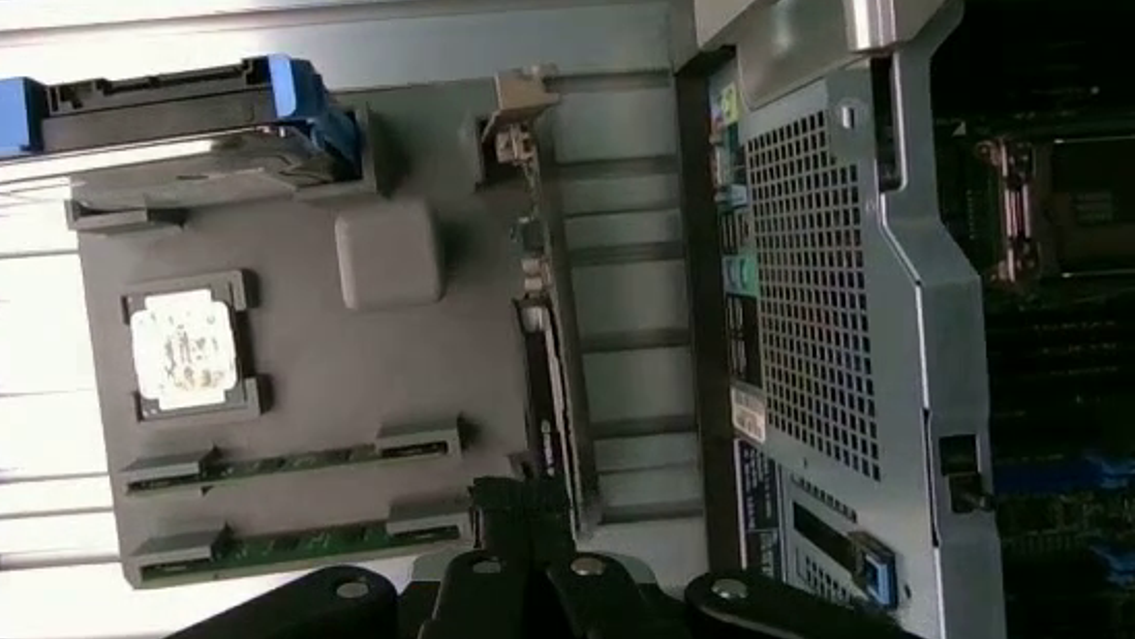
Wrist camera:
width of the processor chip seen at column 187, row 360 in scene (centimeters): 4
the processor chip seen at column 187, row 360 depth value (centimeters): 35
